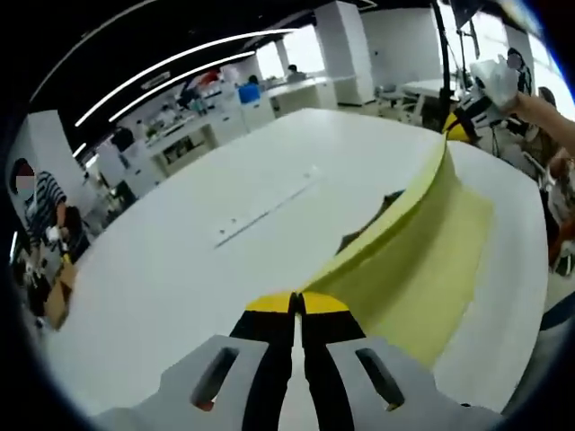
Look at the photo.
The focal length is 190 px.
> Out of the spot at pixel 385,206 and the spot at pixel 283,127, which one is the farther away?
The spot at pixel 283,127.
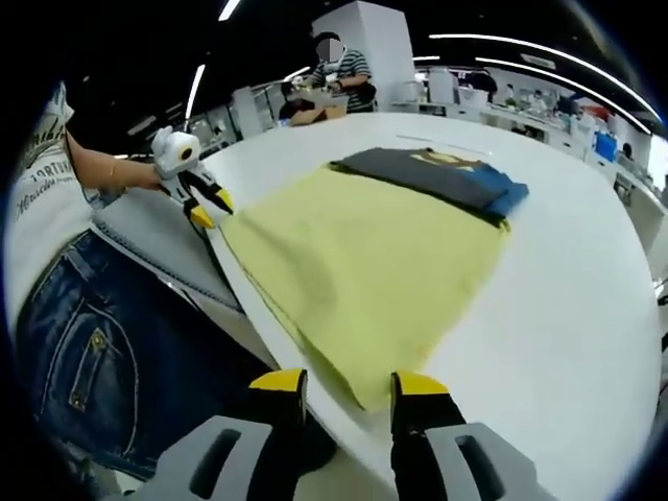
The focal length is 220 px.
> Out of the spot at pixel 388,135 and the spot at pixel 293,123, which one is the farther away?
The spot at pixel 293,123.
